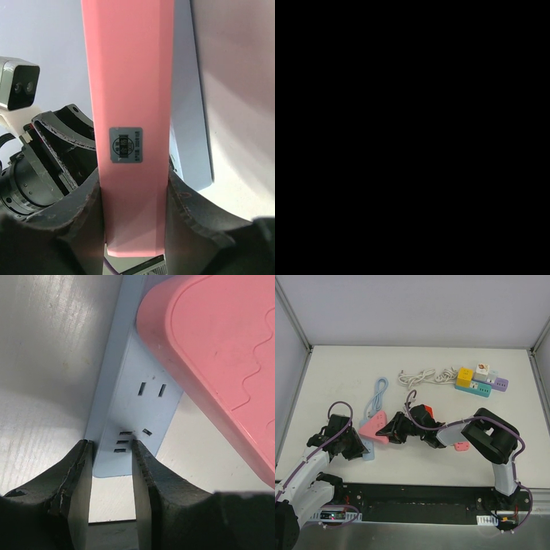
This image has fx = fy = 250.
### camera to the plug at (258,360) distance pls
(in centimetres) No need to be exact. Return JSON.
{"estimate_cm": 11}

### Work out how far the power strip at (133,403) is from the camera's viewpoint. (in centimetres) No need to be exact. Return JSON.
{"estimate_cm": 13}

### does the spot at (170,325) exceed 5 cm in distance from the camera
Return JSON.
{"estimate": true}

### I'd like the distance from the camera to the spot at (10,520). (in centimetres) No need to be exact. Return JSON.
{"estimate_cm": 4}

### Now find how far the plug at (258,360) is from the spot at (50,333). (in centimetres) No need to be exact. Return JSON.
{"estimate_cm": 10}

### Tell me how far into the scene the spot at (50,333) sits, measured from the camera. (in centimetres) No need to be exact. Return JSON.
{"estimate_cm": 12}

